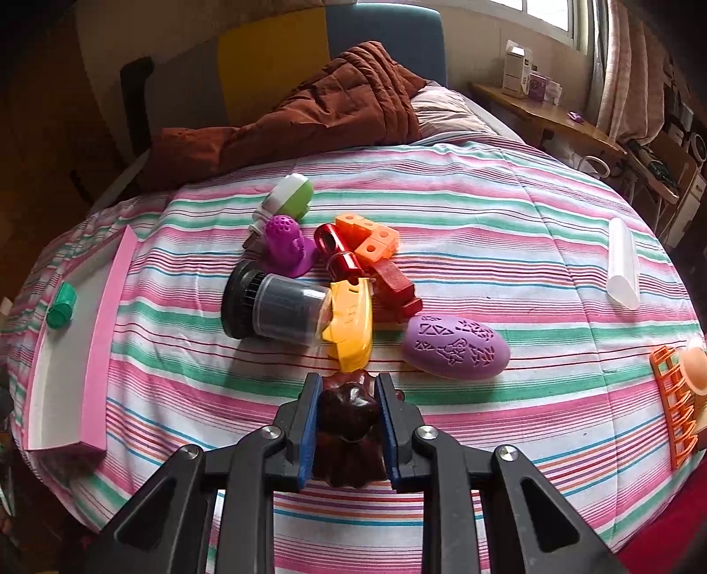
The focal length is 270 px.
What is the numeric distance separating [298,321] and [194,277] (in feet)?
0.49

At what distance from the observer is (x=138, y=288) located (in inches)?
8.97

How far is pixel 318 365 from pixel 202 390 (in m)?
0.09

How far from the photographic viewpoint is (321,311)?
17.1 centimetres

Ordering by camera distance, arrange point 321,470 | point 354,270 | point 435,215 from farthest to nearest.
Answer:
point 435,215, point 354,270, point 321,470

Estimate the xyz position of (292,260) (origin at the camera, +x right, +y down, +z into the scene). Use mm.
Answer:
(-49, -42, 234)

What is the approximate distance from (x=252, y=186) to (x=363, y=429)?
0.34 metres

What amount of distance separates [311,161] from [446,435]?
386 mm

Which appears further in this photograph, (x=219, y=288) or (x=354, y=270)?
(x=219, y=288)

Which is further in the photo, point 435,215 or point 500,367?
point 435,215

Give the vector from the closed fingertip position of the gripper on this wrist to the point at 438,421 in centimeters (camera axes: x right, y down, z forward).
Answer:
(5.6, 3.5, 2.5)

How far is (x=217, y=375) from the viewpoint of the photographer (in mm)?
183

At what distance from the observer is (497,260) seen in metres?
0.23

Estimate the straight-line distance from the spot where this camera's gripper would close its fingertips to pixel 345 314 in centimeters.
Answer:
5.9

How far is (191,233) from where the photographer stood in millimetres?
287

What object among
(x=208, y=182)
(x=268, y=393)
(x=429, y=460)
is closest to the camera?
(x=429, y=460)

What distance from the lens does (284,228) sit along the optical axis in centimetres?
21.2

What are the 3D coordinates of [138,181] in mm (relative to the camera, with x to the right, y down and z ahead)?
(-405, -248, 367)

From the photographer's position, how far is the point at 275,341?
196mm

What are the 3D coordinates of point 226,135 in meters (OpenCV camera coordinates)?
(-0.202, -0.288, 0.350)

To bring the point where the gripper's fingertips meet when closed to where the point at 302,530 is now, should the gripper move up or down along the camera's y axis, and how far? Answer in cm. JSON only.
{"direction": "down", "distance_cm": 9.5}

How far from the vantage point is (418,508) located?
0.12 meters

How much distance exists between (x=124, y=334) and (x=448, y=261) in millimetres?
320

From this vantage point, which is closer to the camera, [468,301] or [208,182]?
[468,301]

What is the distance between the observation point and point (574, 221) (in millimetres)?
254

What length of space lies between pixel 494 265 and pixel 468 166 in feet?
0.62

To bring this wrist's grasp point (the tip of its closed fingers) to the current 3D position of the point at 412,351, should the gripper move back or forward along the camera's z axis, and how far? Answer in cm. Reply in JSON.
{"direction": "forward", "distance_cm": 3.5}
